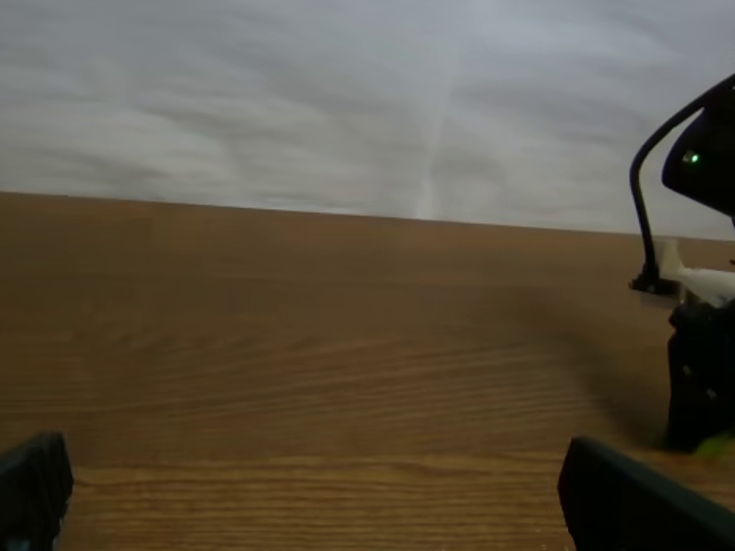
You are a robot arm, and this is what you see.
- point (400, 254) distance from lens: 58.4 cm
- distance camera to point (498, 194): 69.5 cm
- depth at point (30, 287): 40.1 cm
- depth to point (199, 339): 38.9 cm
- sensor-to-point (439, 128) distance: 62.8 cm
